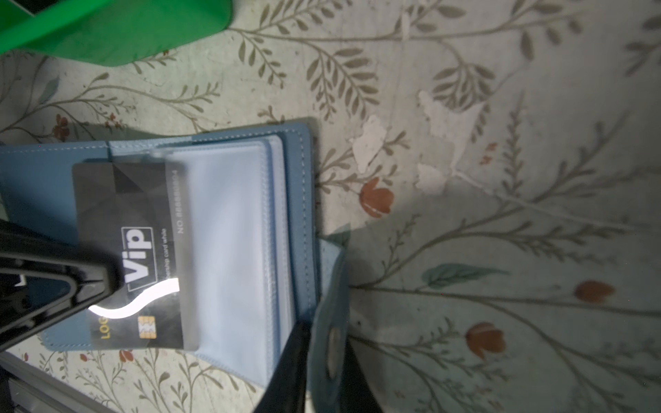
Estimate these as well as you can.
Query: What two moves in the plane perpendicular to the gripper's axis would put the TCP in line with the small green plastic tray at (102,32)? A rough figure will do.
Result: Left by 8 cm, up by 10 cm.
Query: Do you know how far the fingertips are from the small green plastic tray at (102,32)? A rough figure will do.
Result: 13 cm.
